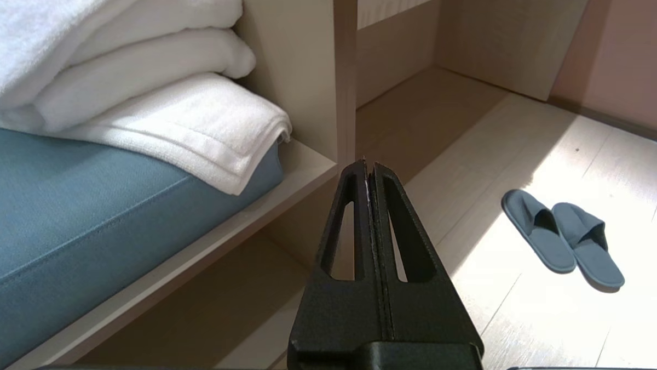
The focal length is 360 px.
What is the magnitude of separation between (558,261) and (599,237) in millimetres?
136

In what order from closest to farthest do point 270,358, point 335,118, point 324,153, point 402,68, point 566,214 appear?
point 335,118 < point 324,153 < point 270,358 < point 566,214 < point 402,68

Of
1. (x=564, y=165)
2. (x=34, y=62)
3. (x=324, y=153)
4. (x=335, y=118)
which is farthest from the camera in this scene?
(x=564, y=165)

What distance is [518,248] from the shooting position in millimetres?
902

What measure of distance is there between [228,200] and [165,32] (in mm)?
208

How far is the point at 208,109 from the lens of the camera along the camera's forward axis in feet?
1.324

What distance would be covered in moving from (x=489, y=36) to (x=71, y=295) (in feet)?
5.105

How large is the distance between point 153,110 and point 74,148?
0.092 meters

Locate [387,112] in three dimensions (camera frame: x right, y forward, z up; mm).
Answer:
(228, 1365, 279)

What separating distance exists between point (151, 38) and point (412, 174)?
33.82 inches

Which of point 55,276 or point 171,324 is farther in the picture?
point 171,324

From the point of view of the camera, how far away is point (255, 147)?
39.7cm

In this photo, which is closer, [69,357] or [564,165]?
[69,357]

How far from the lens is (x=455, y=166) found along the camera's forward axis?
1.141 meters

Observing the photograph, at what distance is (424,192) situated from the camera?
3.480ft

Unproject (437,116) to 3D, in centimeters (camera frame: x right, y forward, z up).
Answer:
(41.6, 133.9, 26.1)

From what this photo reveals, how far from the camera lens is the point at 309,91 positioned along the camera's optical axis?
1.529 ft

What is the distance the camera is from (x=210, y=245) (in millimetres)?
408

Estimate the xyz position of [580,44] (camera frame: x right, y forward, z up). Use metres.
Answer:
(0.888, 1.222, 0.495)

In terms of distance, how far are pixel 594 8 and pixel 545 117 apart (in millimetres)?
374

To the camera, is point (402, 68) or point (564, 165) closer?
point (564, 165)

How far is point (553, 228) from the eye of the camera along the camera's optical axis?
918mm

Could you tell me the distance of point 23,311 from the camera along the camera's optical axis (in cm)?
30.4
